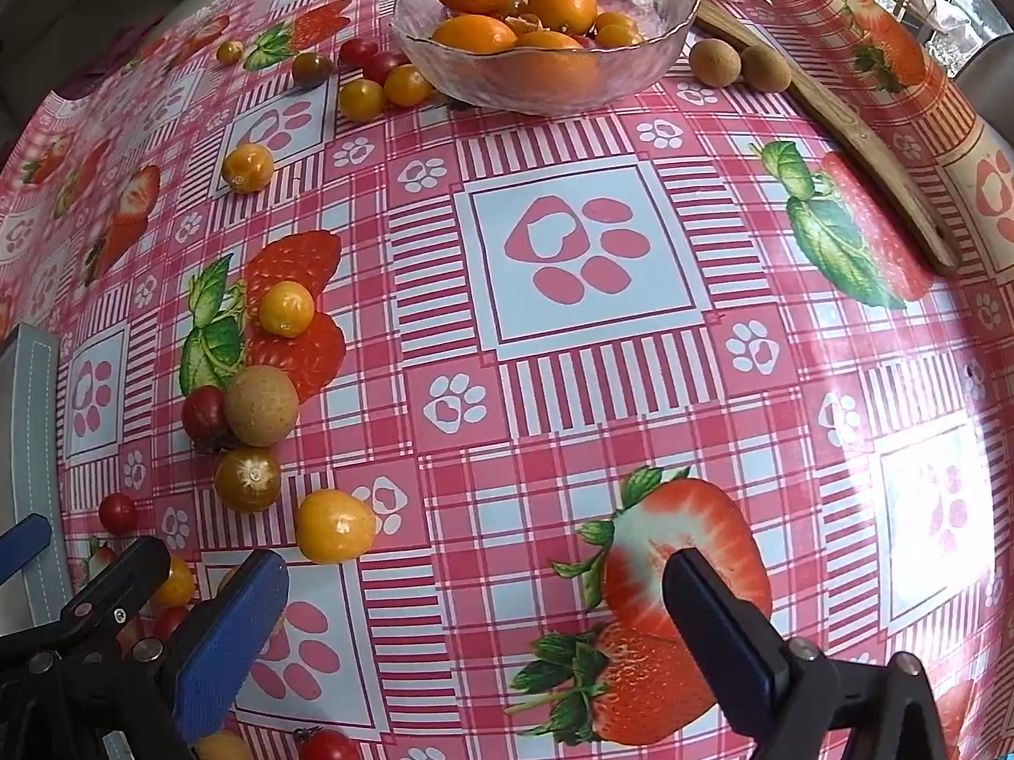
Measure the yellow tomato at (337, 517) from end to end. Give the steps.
Real span ~ 2.1 cm
Edges: (337, 489), (337, 564)
Apparent span = 564 - 489 = 75 px
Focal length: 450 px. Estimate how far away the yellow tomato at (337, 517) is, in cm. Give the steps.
Depth = focal length * real span / apparent span = 450 * 2.1 / 75 = 12.6 cm
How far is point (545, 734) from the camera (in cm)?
11.5
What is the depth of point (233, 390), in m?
0.127
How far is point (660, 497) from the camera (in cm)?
12.0
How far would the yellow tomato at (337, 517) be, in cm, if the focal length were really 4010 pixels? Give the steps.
Depth = focal length * real span / apparent span = 4010 * 2.1 / 75 = 112.3 cm
